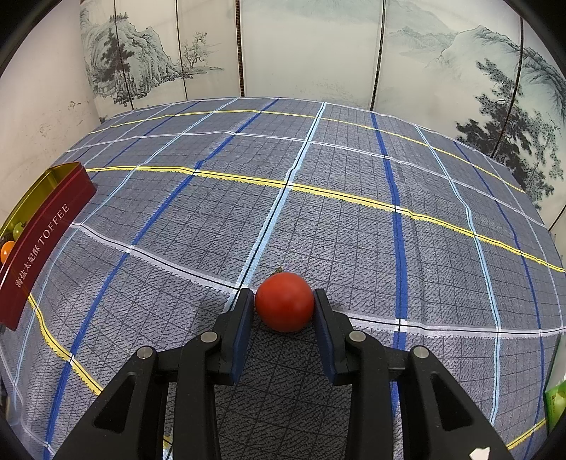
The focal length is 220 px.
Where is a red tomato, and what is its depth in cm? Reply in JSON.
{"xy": [283, 297], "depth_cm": 10.1}
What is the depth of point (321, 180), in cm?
20.4
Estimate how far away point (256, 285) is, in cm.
13.5
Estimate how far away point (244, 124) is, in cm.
30.6
